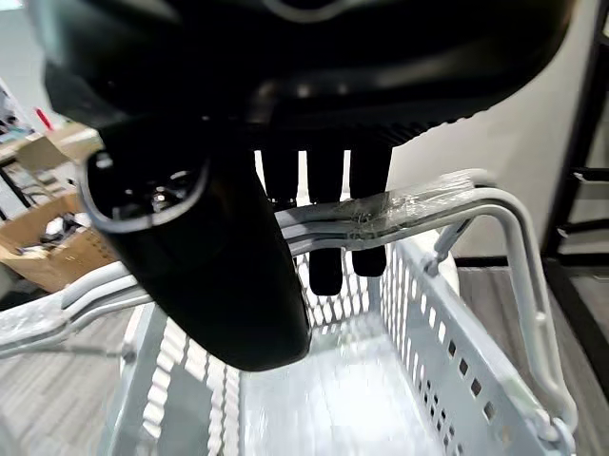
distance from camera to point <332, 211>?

3.9 inches

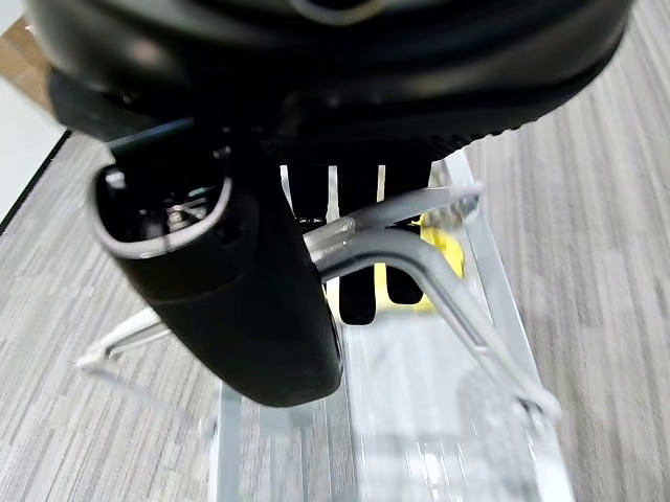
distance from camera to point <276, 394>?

3.2 inches

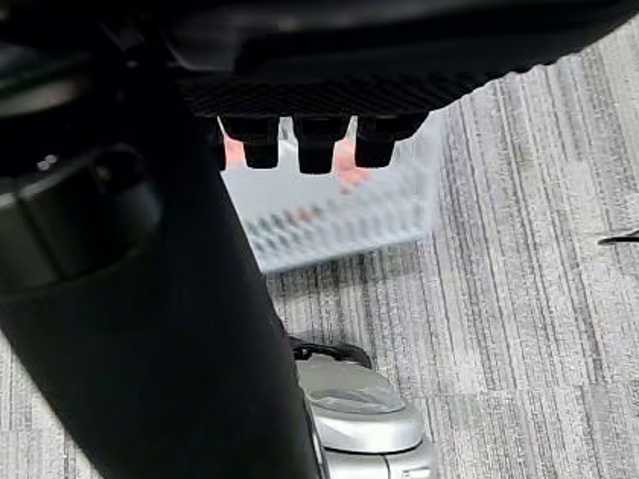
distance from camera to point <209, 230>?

2.4 inches

